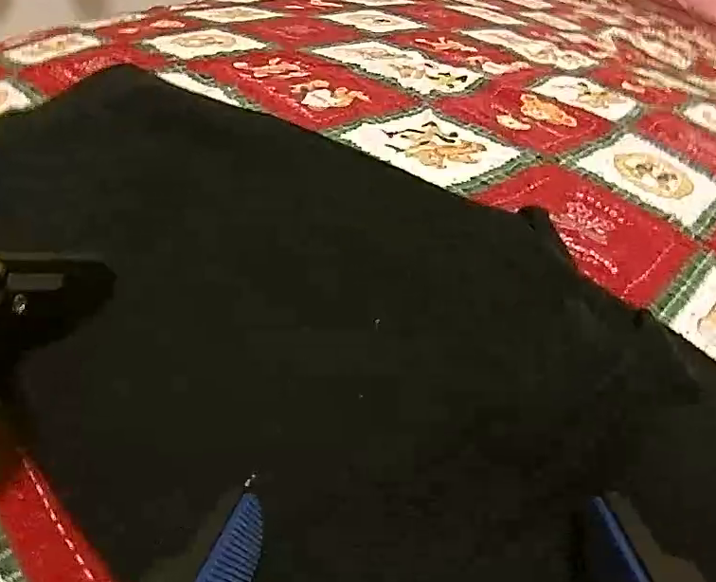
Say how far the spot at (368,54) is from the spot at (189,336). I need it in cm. Close to 35.1 cm.
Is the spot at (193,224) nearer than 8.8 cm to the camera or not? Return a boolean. False
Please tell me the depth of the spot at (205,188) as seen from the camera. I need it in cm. 21.0 cm from the camera.
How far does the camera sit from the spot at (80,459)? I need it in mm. That's 126 mm.
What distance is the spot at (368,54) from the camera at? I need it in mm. About 440 mm from the camera.
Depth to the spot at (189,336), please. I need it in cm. Estimated at 15.6 cm.
